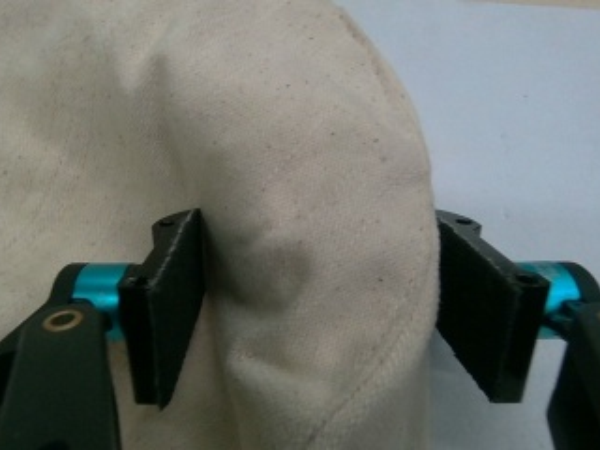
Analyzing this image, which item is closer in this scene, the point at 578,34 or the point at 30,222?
the point at 30,222

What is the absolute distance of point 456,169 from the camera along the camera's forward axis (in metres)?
0.128

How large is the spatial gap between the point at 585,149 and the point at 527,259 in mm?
46

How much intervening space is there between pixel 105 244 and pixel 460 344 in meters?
0.091

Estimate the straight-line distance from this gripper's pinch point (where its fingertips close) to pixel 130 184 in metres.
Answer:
0.053

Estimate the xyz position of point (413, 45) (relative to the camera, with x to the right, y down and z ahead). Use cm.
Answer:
(4.1, -6.6, 15.3)

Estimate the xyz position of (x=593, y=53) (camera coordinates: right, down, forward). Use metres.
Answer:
(0.103, -0.061, 0.151)

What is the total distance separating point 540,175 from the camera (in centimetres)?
12.8

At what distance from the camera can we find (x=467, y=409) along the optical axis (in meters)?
0.098

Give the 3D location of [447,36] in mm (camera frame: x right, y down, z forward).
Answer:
(54, -70, 155)

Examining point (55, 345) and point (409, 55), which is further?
point (409, 55)

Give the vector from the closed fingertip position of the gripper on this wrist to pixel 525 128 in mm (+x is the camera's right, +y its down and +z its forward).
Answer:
(72, -37, 23)

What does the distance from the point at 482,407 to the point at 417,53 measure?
118 mm

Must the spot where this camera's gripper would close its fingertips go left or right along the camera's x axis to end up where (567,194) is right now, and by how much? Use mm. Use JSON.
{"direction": "right", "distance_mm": 78}

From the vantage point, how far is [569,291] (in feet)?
0.249

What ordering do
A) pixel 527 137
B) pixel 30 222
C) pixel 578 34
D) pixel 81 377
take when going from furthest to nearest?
pixel 578 34
pixel 527 137
pixel 30 222
pixel 81 377

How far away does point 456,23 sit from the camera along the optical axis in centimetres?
15.9

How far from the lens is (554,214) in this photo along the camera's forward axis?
0.399ft

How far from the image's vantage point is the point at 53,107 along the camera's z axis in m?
0.133

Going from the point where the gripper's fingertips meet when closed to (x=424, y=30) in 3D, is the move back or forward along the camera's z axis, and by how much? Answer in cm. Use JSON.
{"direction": "forward", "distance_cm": 4.4}

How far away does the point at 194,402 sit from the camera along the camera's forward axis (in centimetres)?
8.6

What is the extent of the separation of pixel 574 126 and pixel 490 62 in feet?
0.116

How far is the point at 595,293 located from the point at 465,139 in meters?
0.070

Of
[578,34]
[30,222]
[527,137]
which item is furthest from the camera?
[578,34]

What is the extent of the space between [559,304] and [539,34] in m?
0.124

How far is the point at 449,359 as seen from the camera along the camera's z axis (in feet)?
0.288
